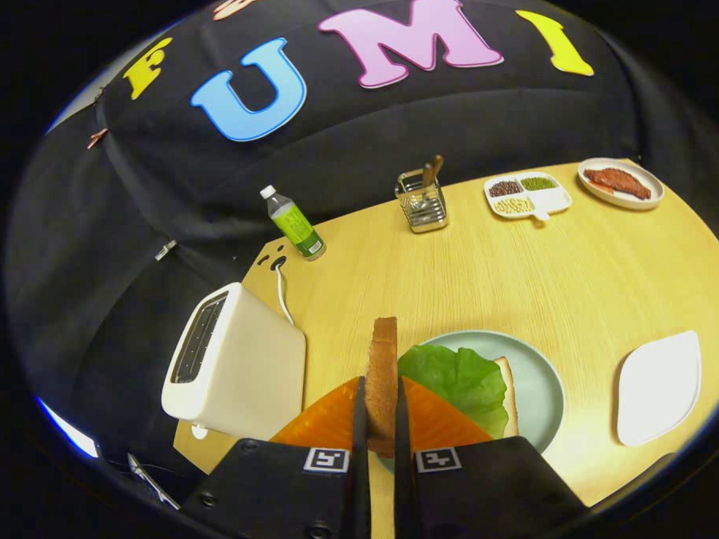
<question>Please report the distance between the lens and the light wood-grain desk at (503,277).
A. 6.0 in B. 12.9 in</question>
<answer>B</answer>
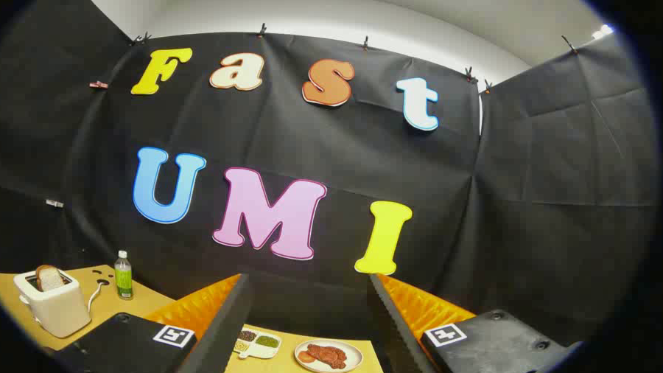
<question>Please report the distance between the lens and the bottle at (124,275).
A. 20.7 in B. 42.1 in C. 60.1 in D. 29.5 in</question>
<answer>A</answer>
